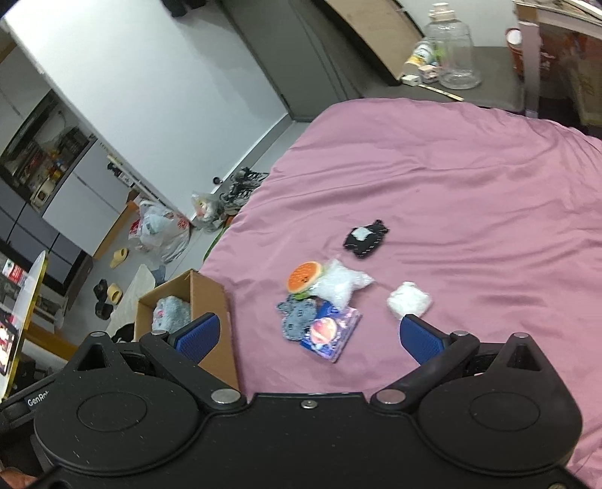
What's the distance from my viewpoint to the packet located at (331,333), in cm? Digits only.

32.7

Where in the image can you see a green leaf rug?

no green leaf rug visible

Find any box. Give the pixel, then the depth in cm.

(211,297), 41.4 centimetres

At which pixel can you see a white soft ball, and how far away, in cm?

(409,301), 29.0 centimetres

